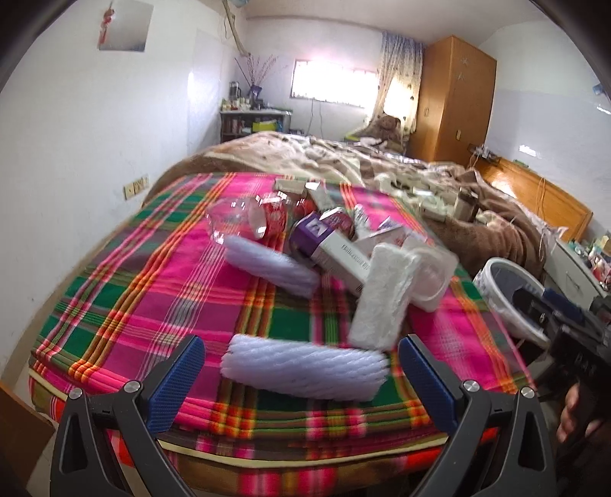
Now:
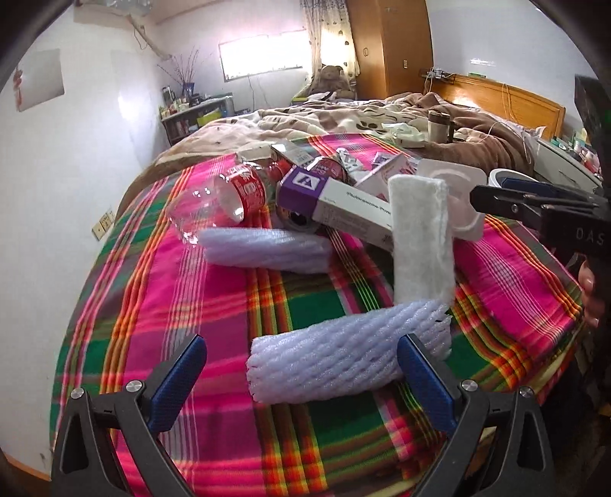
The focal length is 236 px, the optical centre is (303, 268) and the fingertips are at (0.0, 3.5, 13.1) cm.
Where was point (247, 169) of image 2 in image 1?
[278, 199]
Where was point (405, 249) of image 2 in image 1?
[367, 299]
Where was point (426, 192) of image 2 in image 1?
[400, 262]
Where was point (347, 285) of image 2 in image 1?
[320, 313]
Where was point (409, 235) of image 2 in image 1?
[373, 290]
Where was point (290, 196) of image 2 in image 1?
[300, 235]
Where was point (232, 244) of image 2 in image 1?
[248, 254]
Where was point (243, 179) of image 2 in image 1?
[272, 207]
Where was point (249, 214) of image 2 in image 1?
[268, 235]
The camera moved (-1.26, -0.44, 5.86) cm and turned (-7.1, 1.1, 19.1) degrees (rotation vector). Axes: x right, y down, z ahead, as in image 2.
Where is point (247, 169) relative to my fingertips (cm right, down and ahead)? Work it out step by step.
In image 1: (278, 199)
Lens distortion: too large to triangulate
Depth by eye: about 23.5 cm
Right of the camera: about -6.1 cm
Down from the camera: about -10.8 cm
From the fingertips = (right, down, depth) - fingertips = (-6.1, -10.8, 23.5) - (0.0, 3.5, 13.1) = (-6.1, -14.3, 10.4) cm
Between the fingers? no
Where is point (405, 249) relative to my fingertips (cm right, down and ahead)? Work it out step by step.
In image 1: (367, 299)
Lens distortion: too large to triangulate
Depth by eye: about 14.4 cm
Right of the camera: about 6.7 cm
Down from the camera: about -1.3 cm
From the fingertips = (right, down, depth) - fingertips = (6.7, -1.3, 14.4) - (0.0, 3.5, 13.1) = (6.7, -4.8, 1.3) cm
Between the fingers? no
